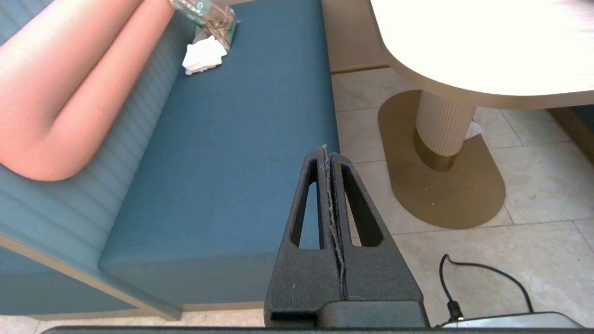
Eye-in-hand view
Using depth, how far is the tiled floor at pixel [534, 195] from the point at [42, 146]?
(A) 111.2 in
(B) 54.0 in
(B) 54.0 in
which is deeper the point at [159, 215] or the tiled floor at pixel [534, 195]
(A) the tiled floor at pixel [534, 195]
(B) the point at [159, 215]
(A) the tiled floor at pixel [534, 195]
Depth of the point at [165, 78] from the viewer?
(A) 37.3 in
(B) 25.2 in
(A) 37.3 in
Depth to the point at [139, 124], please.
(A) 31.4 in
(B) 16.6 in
(A) 31.4 in
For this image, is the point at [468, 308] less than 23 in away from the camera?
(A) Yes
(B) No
(B) No
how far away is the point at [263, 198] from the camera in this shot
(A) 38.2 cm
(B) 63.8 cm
(B) 63.8 cm
